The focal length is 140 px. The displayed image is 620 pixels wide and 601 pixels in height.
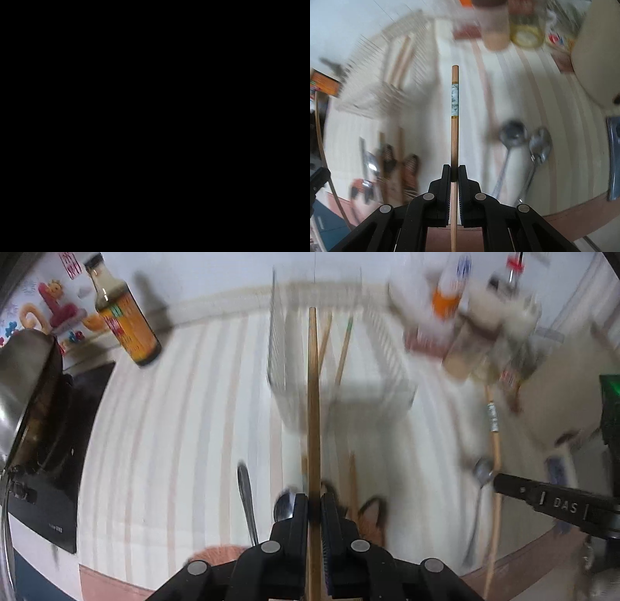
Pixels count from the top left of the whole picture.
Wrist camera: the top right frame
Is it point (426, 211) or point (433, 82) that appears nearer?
point (426, 211)

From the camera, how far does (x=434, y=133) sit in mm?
246

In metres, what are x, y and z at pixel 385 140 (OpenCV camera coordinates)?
(-0.174, 0.029, 0.273)

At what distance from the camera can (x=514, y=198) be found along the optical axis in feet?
0.633

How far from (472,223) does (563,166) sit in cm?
19.7

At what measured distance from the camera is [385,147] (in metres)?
0.269

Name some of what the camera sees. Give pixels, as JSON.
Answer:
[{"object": "marbled green band", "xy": [454, 105]}]

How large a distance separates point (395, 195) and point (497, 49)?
357 millimetres

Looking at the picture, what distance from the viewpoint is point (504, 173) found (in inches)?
8.08

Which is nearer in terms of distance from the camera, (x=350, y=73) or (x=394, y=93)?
(x=394, y=93)

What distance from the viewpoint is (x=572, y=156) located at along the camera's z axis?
18.2cm

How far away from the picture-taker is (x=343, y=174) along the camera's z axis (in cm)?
29.8

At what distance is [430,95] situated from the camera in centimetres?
26.4

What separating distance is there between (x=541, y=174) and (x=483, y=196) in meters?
0.161

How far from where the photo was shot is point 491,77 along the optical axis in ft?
0.790

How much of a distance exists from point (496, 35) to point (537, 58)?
9.0cm

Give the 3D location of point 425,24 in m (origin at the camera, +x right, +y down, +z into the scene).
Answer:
(-0.109, -0.296, 0.321)
